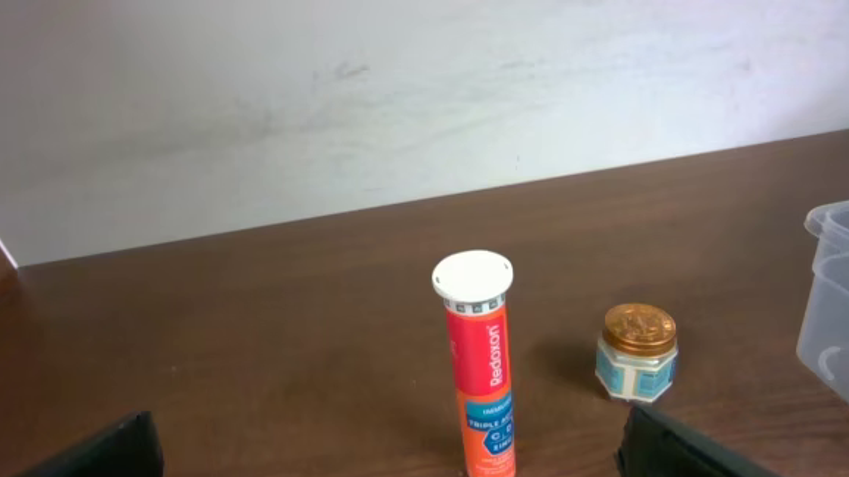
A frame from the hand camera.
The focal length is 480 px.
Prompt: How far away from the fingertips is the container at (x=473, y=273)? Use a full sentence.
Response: Measured at the fingertips, my distance to the container at (x=473, y=273) is 4.5 in.

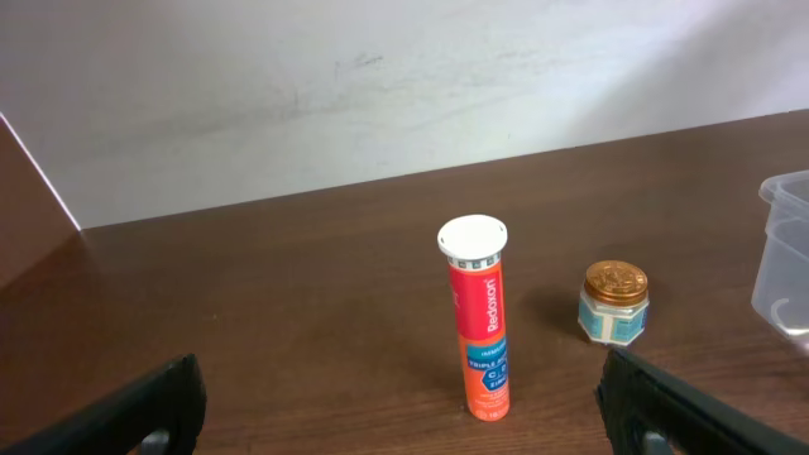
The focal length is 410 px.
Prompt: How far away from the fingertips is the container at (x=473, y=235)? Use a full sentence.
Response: Measured at the fingertips, my distance to the container at (x=473, y=235) is 4.5 in.

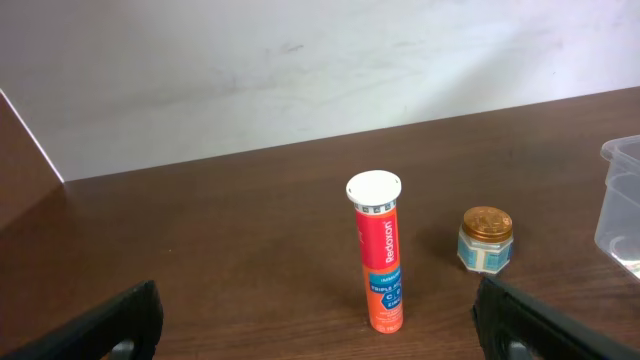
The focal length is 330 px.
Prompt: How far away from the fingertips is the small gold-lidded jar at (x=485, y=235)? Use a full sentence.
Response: Measured at the fingertips, my distance to the small gold-lidded jar at (x=485, y=235) is 8.9 in.

